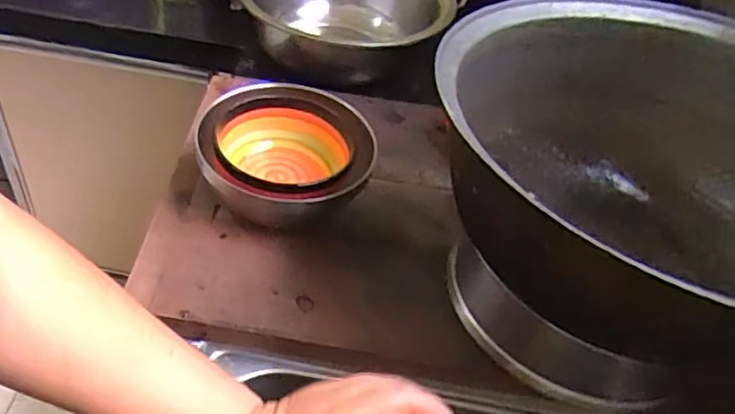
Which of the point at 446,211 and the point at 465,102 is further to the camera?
the point at 446,211

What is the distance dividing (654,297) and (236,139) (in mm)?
425

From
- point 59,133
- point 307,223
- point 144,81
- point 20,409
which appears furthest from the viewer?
point 20,409

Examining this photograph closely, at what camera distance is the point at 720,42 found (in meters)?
0.565

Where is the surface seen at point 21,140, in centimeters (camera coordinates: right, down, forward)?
(-68.1, -13.2, 106.2)

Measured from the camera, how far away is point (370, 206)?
638 mm

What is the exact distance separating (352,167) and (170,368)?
282mm

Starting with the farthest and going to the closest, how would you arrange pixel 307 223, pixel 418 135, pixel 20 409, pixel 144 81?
pixel 20 409
pixel 144 81
pixel 418 135
pixel 307 223

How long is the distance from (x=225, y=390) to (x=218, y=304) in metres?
0.184

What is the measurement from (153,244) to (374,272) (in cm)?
21.5

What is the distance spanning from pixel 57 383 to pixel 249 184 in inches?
10.28

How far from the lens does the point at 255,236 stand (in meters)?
0.574

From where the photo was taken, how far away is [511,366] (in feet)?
1.678

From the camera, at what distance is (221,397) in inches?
12.85

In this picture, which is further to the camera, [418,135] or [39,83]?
[39,83]

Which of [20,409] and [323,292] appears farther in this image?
[20,409]

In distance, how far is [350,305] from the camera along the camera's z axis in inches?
21.38

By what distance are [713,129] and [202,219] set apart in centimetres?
47.5

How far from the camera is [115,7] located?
0.948m

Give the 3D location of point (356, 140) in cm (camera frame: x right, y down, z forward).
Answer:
(-1.6, -7.1, 64.0)

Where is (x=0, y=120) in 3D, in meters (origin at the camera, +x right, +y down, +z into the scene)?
(-0.713, -0.168, 1.041)

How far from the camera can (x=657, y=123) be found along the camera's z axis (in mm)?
591

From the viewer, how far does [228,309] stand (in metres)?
0.503
